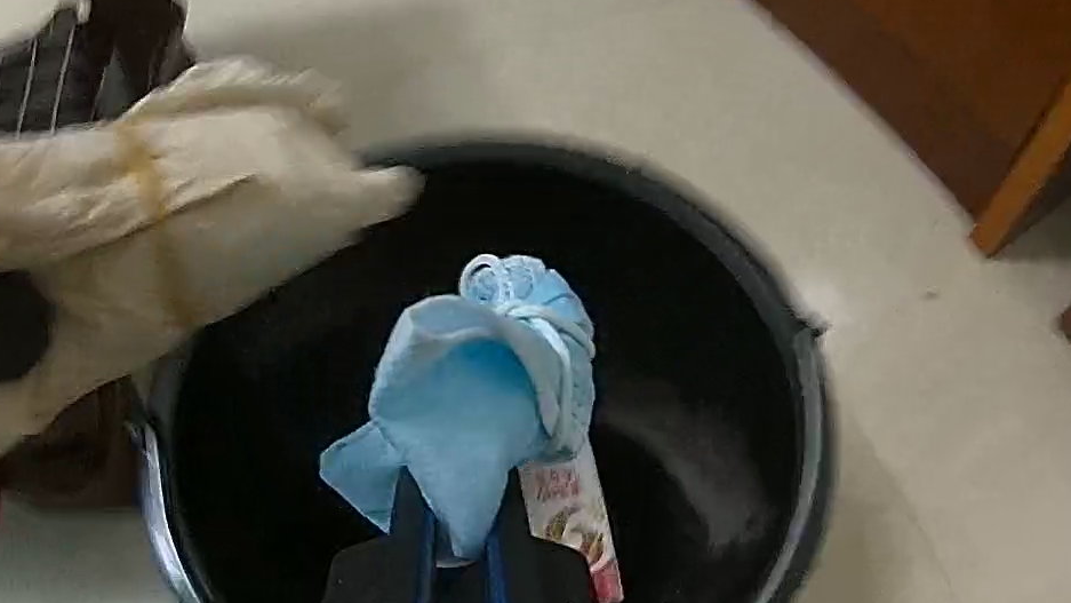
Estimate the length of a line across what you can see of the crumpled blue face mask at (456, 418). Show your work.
Physical size ≈ 5.7 cm
Opposite edges: (356, 511), (580, 304)
Apparent size = √((580 - 356)² + (511 - 304)²) = 305 px
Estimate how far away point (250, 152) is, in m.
0.127
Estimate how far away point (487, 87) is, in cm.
66.2
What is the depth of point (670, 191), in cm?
27.2
